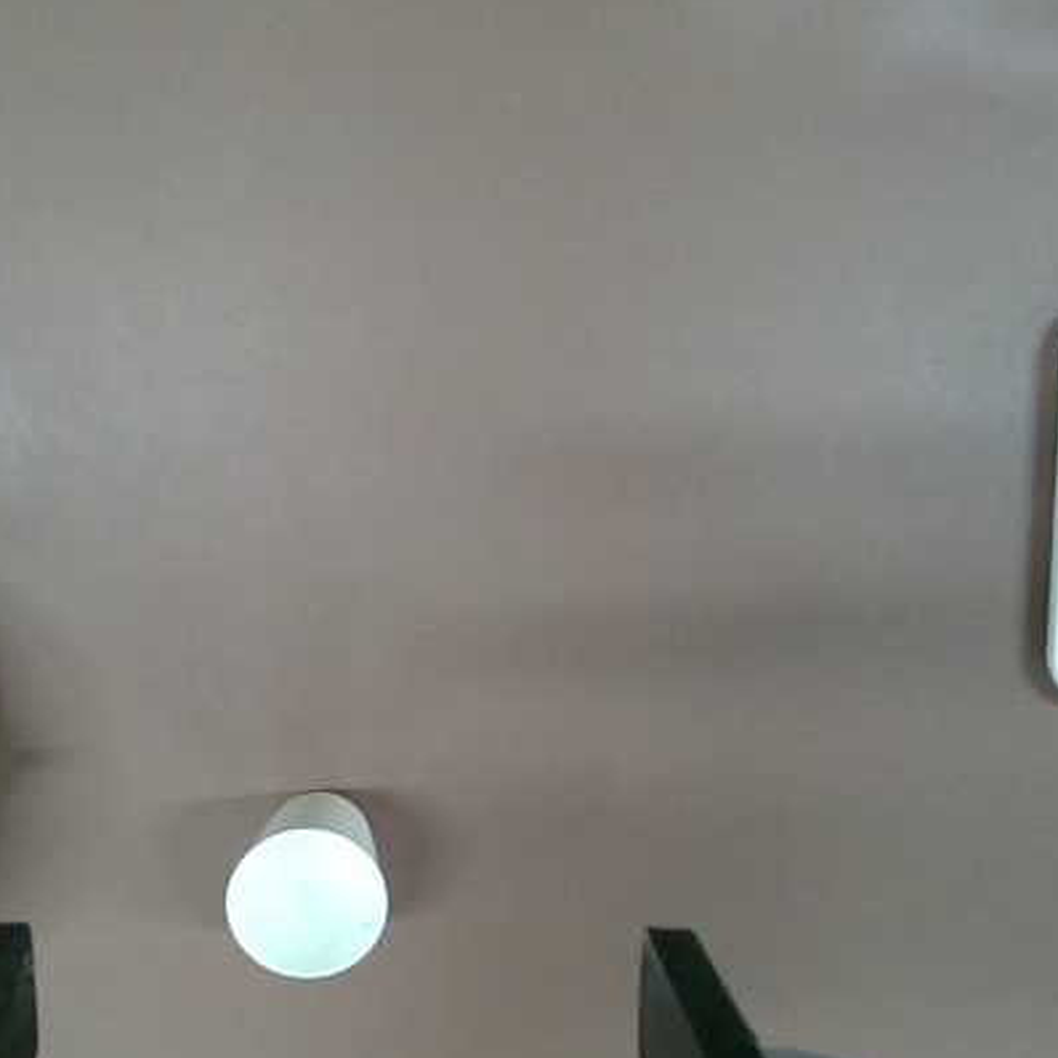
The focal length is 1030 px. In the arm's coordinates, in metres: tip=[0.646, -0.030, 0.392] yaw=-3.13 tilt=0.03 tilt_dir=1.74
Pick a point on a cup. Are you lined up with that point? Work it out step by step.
Cup: pixel (312, 894)
Where the gripper would land: (379, 620)
Gap right in the picture ~ -0.034 m
Gap up in the picture ~ -0.119 m
Picture right, in the arm's axes = (cos(yaw), sin(yaw)) = (cos(-3.13), sin(-3.13)) = (-1.000, -0.012)
Picture up, in the arm's axes = (-sin(yaw), cos(yaw)) = (0.012, -1.000)
Move = gap right * picture right + gap up * picture up = -0.034 * (-1.000, -0.012) + (-0.119) * (0.012, -1.000) = (0.033, 0.119) m
Goal = tip + move = (0.646, -0.030) + (0.033, 0.119) = (0.679, 0.089) m
Length of the move = sqrt(0.033**2 + 0.119**2) = 0.123 m
Lined up (within 0.02 m)? 0.123 >= 0.02, so no
